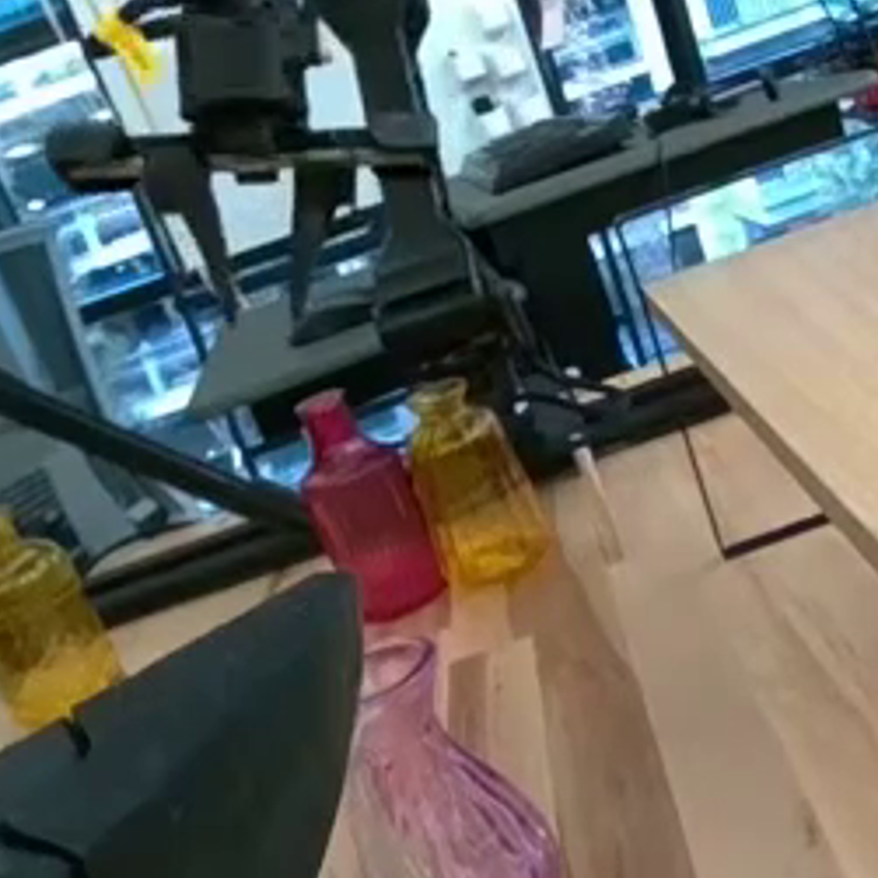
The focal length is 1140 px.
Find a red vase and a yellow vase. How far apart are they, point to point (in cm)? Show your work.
Red vase: at (369, 522), depth ~ 64.1 cm
Yellow vase: at (19, 596), depth ~ 62.0 cm
Offset across the image ~ 19.3 cm
Depth offset = 64.1 - 62.0 = 2.1 cm
Distance = sqrt(offset across the image**2 + depth offset**2) = sqrt(19.3**2 + 2.1**2) = 19.4 cm
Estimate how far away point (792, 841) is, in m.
0.372
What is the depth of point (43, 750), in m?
0.068
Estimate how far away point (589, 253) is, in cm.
118.7
